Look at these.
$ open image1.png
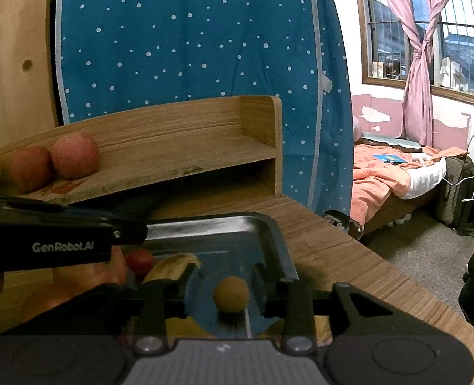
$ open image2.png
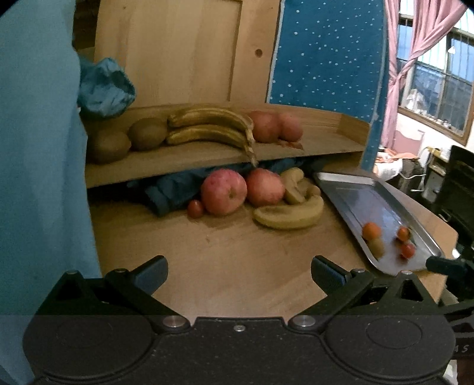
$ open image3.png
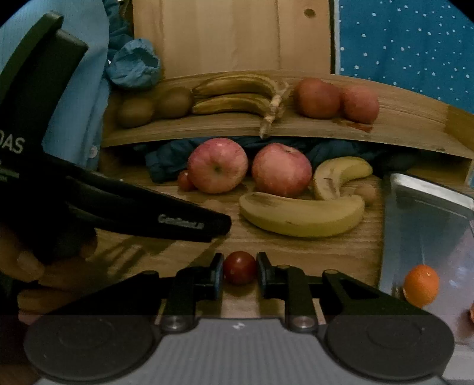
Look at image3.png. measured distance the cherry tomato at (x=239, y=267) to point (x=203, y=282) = 1.7 inches
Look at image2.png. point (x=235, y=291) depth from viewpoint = 8.5 inches
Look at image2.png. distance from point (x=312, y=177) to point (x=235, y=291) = 13.2 inches
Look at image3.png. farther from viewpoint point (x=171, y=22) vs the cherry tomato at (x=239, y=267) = point (x=171, y=22)
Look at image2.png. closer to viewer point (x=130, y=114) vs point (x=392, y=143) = point (x=130, y=114)
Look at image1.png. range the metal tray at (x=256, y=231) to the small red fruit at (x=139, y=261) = 4.9 inches
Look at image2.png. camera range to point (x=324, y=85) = 20.3 inches
